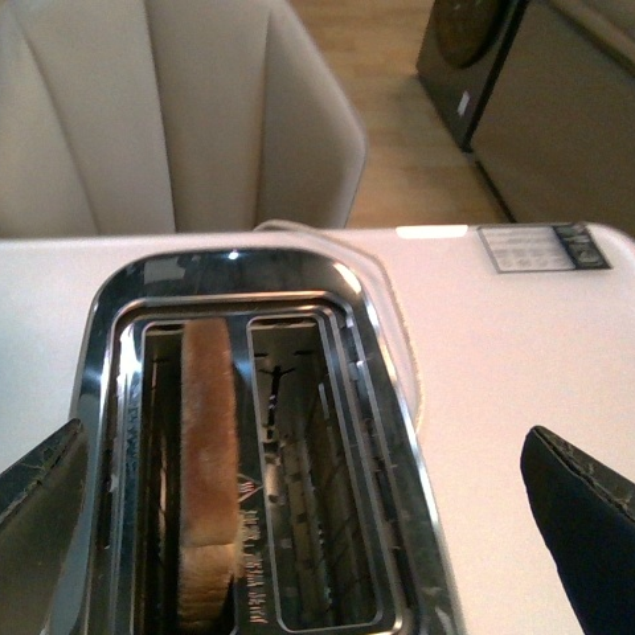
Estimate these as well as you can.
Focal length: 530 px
Measured only along the gripper's pointing direction, how far away from the fingertips is the bread near (209,532) (centimeters)? Number only. 4.1
Do the fingers need to come up or go down in the wrist cam's view to aim at the bread near (209,532)? down
To grab the bread near (209,532), do I steer left or right? left
